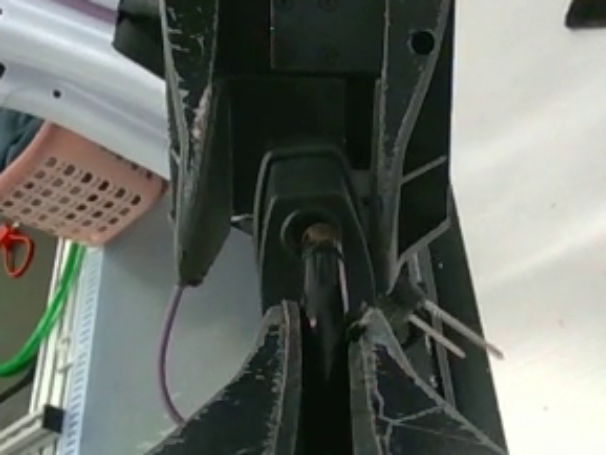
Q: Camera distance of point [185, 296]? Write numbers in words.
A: eight hundred eighty-one millimetres
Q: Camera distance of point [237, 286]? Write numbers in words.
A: eight hundred seventeen millimetres
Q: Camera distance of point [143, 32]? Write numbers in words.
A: three hundred fifty-eight millimetres
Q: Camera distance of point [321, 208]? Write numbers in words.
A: one hundred ninety-six millimetres
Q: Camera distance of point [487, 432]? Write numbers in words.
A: five hundred forty-six millimetres
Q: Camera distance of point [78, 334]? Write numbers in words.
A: one thousand fifteen millimetres
